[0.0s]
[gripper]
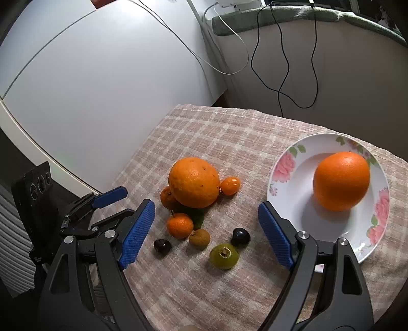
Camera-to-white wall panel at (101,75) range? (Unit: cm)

around 27.7 cm

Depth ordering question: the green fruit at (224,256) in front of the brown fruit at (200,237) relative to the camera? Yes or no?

yes

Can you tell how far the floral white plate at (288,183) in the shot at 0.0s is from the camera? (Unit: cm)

around 17.4 cm

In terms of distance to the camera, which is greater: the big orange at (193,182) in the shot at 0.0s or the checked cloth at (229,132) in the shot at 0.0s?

the checked cloth

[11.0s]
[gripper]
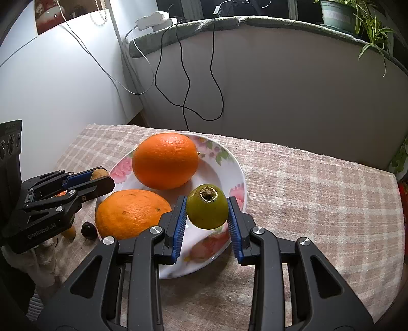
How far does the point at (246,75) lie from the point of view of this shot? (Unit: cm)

around 40.1 cm

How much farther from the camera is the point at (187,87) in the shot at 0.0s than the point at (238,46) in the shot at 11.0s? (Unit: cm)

14.6 cm

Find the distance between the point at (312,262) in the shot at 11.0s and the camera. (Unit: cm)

around 5.1 cm

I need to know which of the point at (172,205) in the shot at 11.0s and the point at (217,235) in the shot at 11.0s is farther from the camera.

the point at (172,205) in the shot at 11.0s

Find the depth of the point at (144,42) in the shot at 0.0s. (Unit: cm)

around 31.9 cm

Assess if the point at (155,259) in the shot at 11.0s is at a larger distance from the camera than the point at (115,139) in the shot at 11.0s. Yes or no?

no

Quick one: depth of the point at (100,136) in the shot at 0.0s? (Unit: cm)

around 32.7 cm

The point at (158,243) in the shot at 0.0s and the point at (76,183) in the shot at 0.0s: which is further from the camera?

the point at (76,183) in the shot at 0.0s

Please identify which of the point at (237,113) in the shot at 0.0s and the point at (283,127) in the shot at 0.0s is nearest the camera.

the point at (283,127) in the shot at 0.0s

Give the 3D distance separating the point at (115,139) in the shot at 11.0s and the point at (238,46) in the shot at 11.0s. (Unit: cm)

around 39.4 cm

